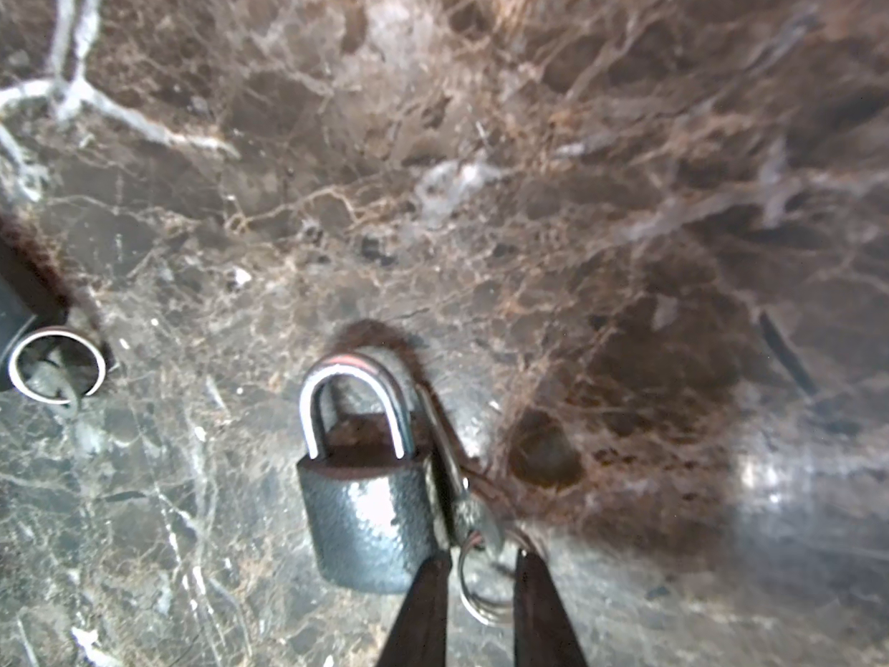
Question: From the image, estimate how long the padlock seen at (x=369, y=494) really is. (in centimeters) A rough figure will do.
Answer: About 5 centimetres

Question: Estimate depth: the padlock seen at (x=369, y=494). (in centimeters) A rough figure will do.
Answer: About 10 centimetres

